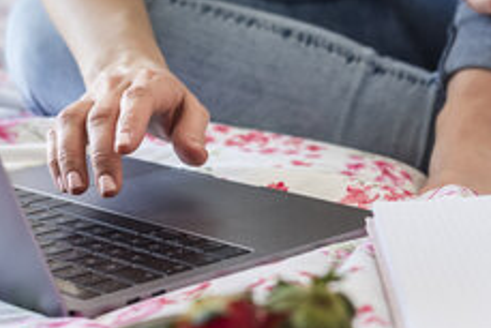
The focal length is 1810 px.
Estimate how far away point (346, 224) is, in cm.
96.2
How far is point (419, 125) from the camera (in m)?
1.262
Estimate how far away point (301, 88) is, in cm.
128.4
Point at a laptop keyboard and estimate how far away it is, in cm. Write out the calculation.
Position in the image: (112, 247)
Endpoints: (33, 232), (247, 251)
Size in pixels = √((247 - 33)² + (251 - 232)²) = 215 px
True size ≈ 11.0 cm
Depth = focal length × true size / size in pixels = 1810 × 11.0 / 215 = 92.6 cm
